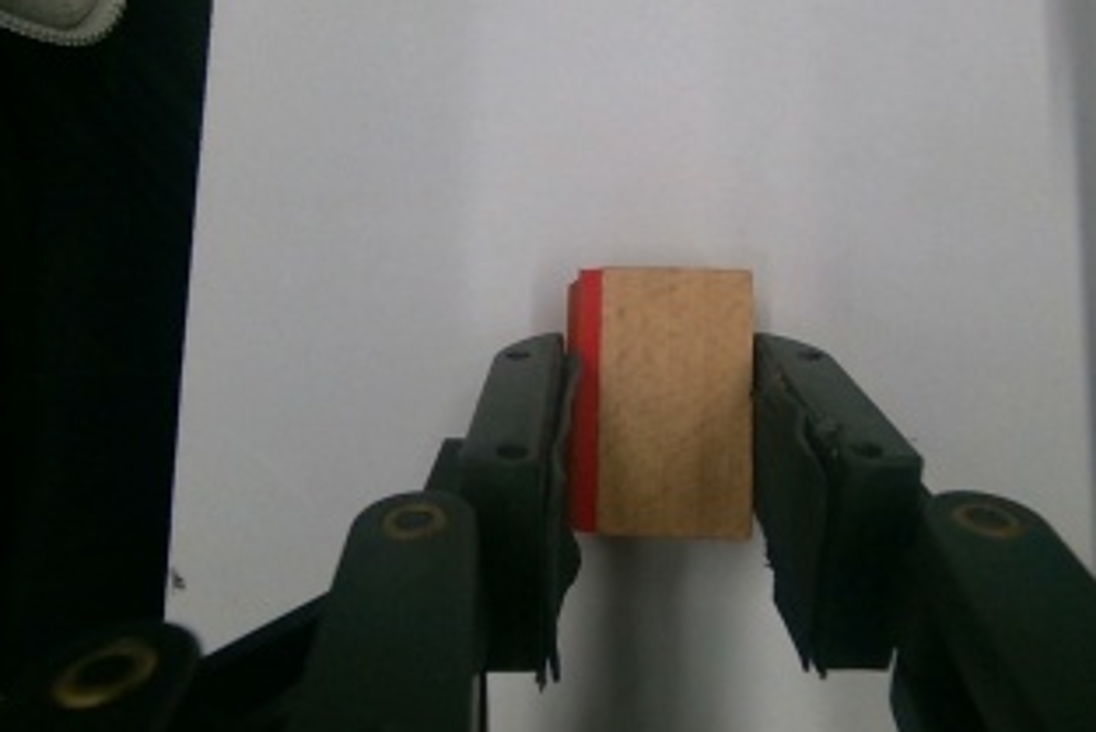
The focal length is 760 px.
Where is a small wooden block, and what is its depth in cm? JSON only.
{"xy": [670, 401], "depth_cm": 8.5}
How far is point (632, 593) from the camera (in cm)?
11.3
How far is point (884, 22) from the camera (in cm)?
11.8
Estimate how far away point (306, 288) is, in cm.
12.1
